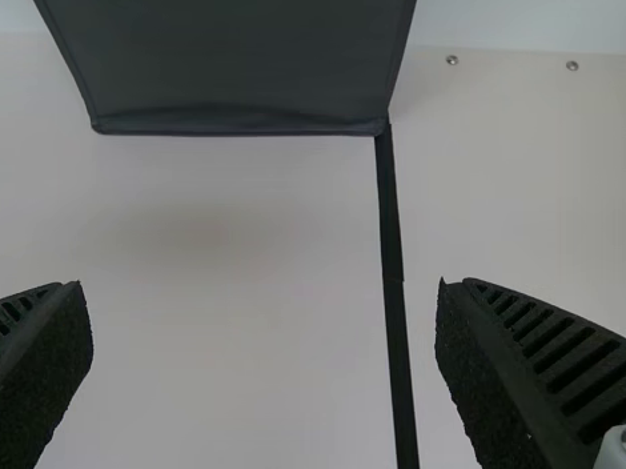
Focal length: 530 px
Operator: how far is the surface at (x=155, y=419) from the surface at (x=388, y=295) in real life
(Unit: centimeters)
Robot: 22.2 centimeters
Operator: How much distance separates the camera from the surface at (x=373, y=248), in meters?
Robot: 0.487 meters
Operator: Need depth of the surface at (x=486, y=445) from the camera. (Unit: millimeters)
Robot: 87 millimeters
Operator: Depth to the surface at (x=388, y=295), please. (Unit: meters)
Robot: 0.467 meters
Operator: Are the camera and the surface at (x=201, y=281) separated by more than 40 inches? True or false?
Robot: false
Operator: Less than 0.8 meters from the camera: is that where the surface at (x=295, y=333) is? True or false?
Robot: true
